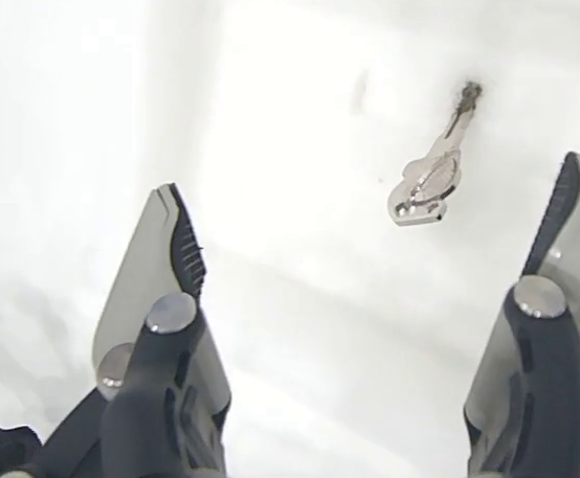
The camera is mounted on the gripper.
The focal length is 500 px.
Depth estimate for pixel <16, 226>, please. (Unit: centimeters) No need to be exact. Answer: 32 centimeters
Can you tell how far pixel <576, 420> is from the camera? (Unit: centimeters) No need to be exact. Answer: 7 centimeters
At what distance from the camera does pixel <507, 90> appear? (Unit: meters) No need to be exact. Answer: 0.14 meters
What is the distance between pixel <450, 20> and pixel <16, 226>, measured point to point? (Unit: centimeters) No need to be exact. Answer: 28 centimeters
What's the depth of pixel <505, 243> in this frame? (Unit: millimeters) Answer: 158 millimeters
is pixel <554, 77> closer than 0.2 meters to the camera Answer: yes
